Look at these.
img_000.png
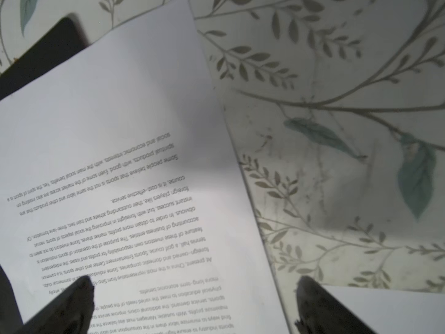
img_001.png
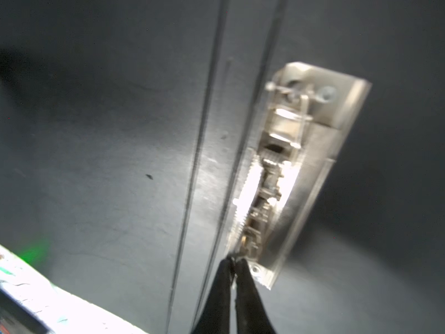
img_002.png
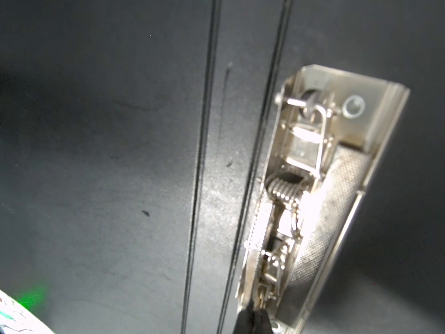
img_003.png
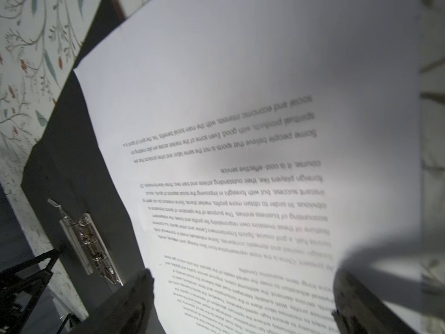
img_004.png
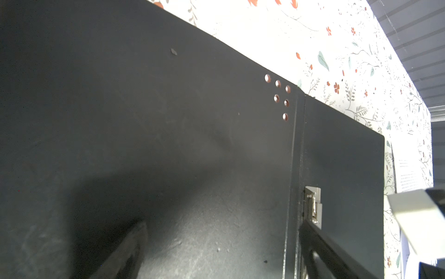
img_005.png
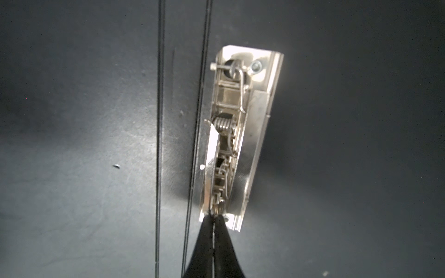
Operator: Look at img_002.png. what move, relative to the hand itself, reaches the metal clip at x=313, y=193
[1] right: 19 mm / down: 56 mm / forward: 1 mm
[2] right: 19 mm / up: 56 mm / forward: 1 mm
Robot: [2] right: 19 mm / up: 56 mm / forward: 1 mm
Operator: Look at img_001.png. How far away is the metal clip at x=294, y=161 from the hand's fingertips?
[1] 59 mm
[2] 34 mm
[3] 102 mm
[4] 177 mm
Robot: [1] 59 mm
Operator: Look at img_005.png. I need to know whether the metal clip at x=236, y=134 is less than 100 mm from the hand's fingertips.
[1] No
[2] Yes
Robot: [2] Yes
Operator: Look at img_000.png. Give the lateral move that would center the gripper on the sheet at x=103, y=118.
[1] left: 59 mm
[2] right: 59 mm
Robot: [1] left: 59 mm
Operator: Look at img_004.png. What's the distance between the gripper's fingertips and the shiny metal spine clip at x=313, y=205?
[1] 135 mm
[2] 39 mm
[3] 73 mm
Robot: [1] 135 mm
